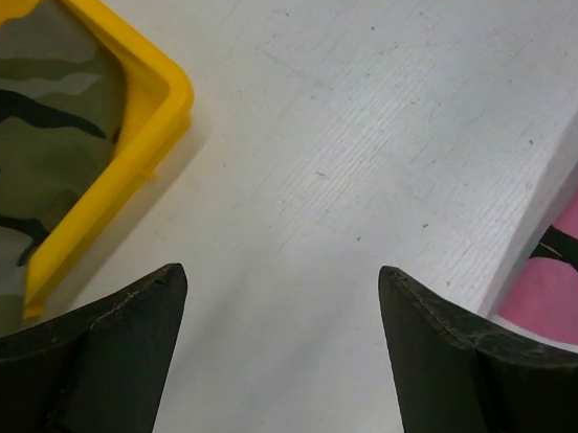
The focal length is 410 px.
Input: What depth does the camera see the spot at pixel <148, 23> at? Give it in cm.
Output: 30.3 cm
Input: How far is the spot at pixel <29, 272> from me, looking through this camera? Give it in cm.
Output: 23.4 cm
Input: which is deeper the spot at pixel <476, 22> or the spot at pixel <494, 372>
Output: The spot at pixel <476, 22>
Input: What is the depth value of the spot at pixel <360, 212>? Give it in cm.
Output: 28.7 cm
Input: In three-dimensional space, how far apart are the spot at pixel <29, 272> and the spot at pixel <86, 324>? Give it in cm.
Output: 18.0 cm
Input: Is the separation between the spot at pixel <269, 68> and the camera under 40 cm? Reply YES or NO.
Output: YES
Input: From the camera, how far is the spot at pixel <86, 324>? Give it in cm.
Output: 8.9 cm
